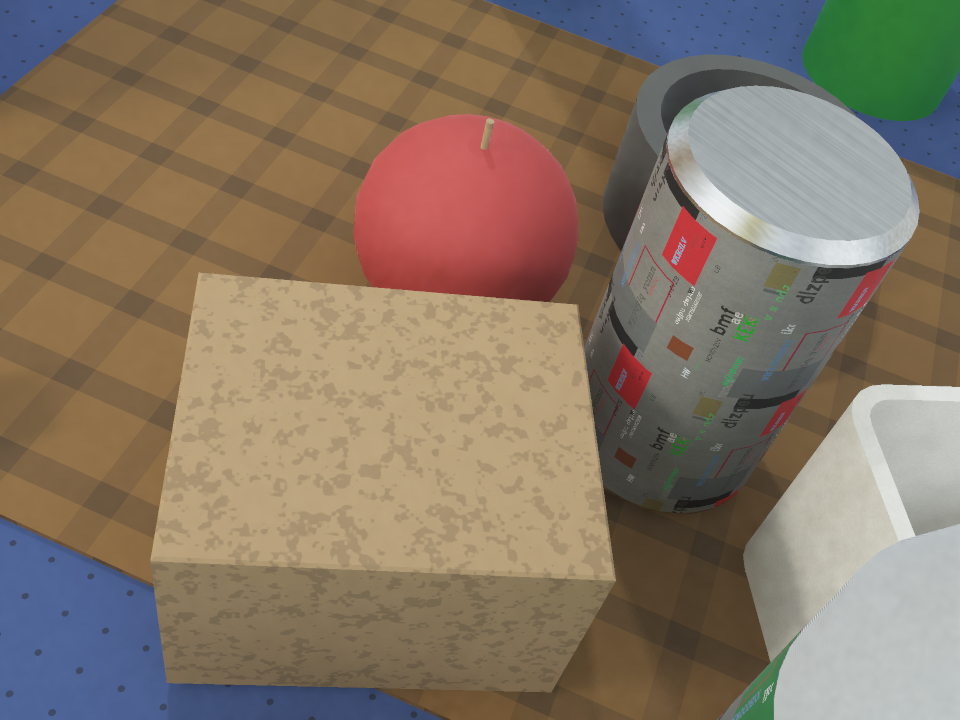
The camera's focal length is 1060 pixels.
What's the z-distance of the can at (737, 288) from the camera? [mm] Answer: 259 mm
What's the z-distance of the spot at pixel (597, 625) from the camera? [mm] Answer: 311 mm
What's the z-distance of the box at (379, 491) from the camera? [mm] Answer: 247 mm
